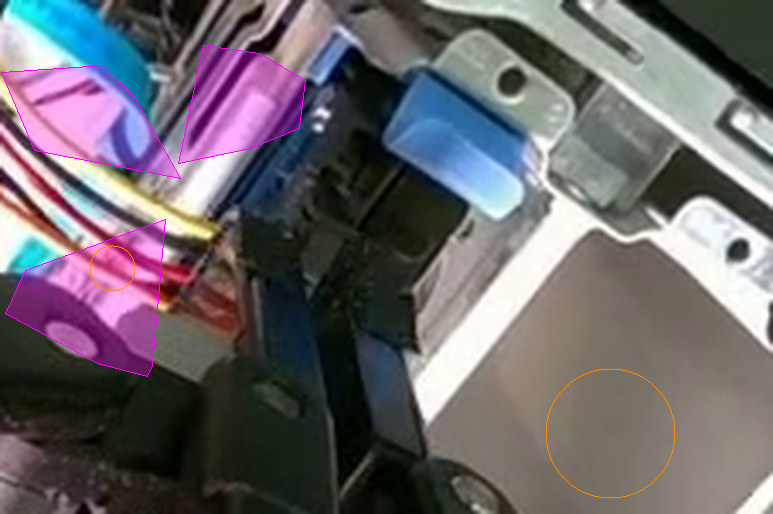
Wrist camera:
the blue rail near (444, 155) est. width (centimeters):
1.1
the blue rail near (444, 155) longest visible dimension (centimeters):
1.8
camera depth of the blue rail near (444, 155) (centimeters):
15.5
